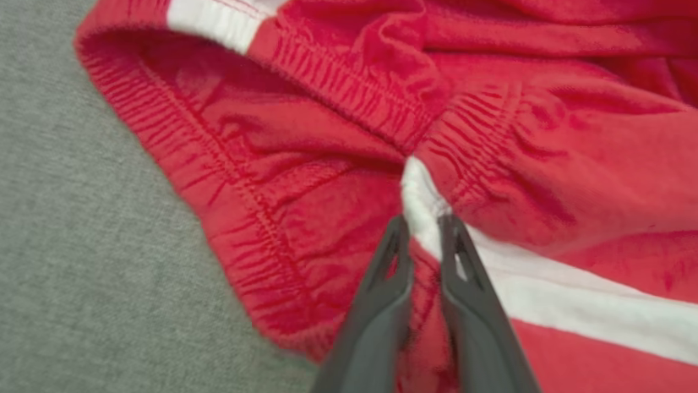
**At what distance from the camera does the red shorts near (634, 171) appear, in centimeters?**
10.6 cm

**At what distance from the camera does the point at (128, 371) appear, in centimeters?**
11.2 cm

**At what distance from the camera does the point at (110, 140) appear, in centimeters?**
13.0 cm

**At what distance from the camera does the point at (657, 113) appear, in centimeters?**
11.8 cm

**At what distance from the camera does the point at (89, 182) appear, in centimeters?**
12.6 cm

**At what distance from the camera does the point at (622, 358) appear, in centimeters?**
10.7 cm

